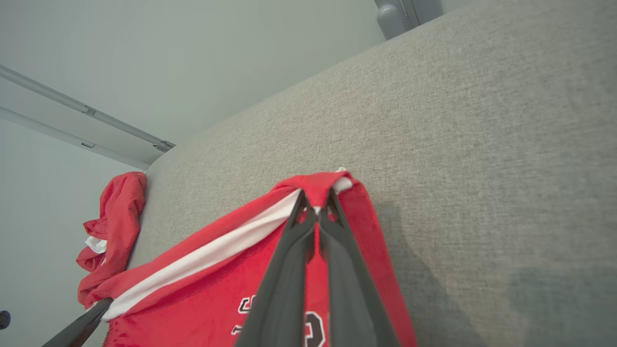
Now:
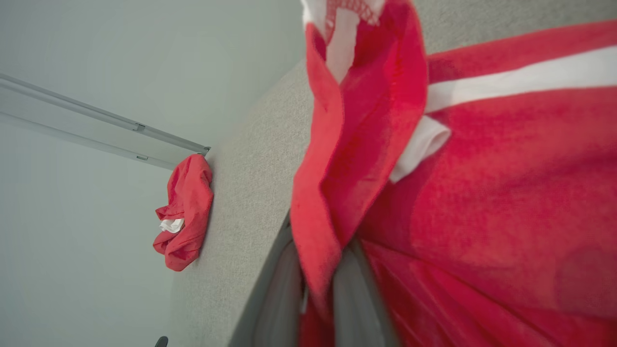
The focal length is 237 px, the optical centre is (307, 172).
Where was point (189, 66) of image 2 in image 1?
[147, 63]
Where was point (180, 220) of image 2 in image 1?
[105, 243]
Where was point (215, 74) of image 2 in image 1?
[176, 76]
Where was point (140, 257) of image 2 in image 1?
[72, 253]
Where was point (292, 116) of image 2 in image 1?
[219, 183]
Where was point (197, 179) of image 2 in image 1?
[126, 209]
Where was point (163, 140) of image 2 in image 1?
[115, 127]
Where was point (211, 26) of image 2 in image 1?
[173, 31]
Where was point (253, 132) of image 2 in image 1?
[187, 176]
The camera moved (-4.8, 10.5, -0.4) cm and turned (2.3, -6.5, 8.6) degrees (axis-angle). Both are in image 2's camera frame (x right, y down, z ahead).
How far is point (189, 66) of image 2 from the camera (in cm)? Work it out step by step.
Same point in image 1: (147, 63)
Lens distortion: small
Corrected for the turn = (147, 63) rotated by (-2.3, 6.5, -8.6) degrees = (173, 102)
Shift in y = 102 - 66 = 36 px
Pixels from centre = 102 - 172 = -70 px
Depth = (focal length * move down - pixels from centre * move ahead) / shift = (237 * 10.5 - (-70) * (-0.4)) / 36 = (2488.5 - 28) / 36 = 2460.5 / 36 = 68.3 cm
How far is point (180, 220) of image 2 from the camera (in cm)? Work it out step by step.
Same point in image 1: (105, 243)
Lens distortion: small
Corrected for the turn = (105, 243) rotated by (-2.3, 6.5, -8.6) degrees = (157, 273)
Shift in y = 273 - 220 = 53 px
Pixels from centre = 273 - 172 = 101 px
Depth = (focal length * move down - pixels from centre * move ahead) / shift = (237 * 10.5 - 101 * (-0.4)) / 53 = (2488.5 - (-40.4)) / 53 = 2528.9 / 53 = 47.7 cm
